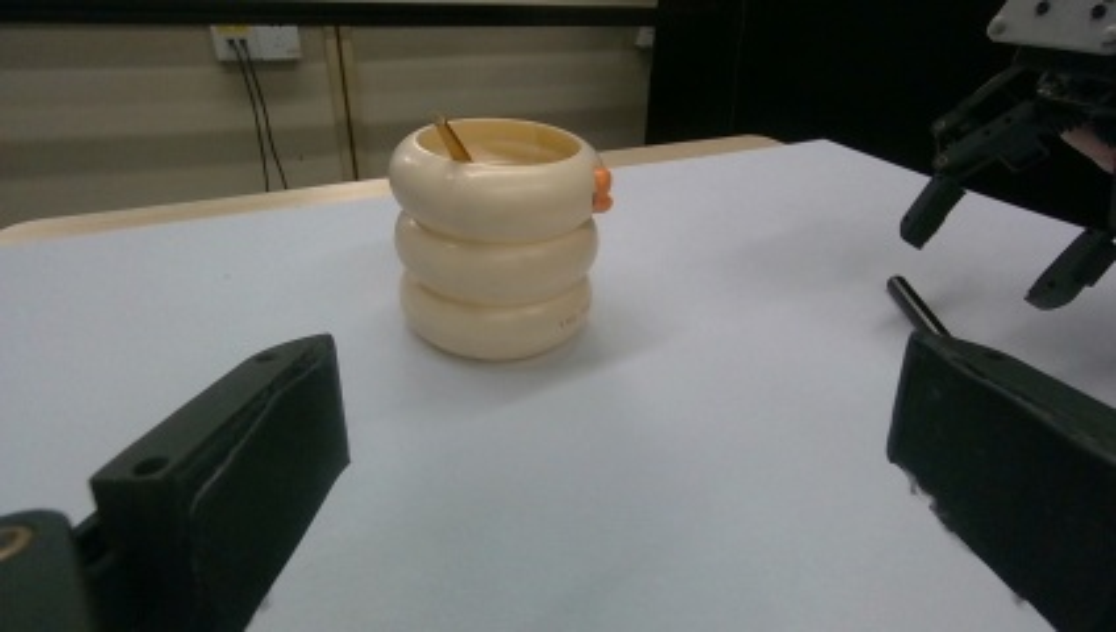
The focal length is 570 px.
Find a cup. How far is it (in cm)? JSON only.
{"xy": [493, 238], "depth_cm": 24.4}
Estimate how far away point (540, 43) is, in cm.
160.4
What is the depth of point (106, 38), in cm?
109.1
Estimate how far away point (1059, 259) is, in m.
0.265
